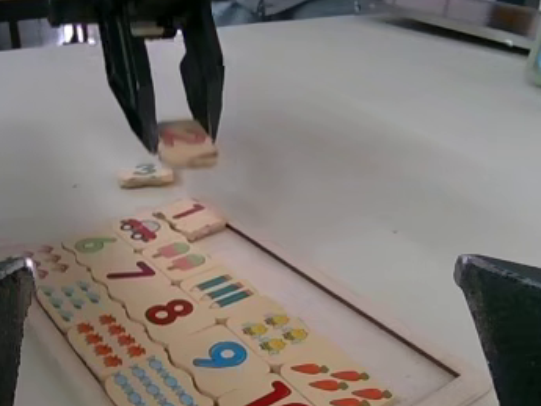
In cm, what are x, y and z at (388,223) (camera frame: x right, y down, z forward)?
(6.2, 1.2, 34.3)

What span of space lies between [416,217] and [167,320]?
0.16 metres

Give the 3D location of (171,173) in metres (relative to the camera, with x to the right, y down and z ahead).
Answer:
(-0.064, -0.018, 0.388)

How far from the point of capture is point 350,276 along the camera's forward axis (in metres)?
0.29

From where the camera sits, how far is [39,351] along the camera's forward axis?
0.23 m

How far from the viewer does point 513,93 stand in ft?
1.87

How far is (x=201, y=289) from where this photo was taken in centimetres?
27.3

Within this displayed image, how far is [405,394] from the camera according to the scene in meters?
0.22

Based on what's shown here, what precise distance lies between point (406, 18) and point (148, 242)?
70.5 centimetres

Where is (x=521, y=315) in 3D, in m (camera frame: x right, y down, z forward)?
(0.034, 0.016, 0.089)

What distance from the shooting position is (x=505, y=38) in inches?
28.07

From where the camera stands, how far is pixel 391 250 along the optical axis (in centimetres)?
31.7

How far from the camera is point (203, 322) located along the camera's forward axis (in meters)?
0.25

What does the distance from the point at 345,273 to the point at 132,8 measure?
0.535 feet

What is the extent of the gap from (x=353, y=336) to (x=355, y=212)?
0.374 ft

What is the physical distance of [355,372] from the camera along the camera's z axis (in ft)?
0.75

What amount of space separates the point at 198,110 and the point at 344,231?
100 mm

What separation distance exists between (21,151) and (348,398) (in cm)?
32.4
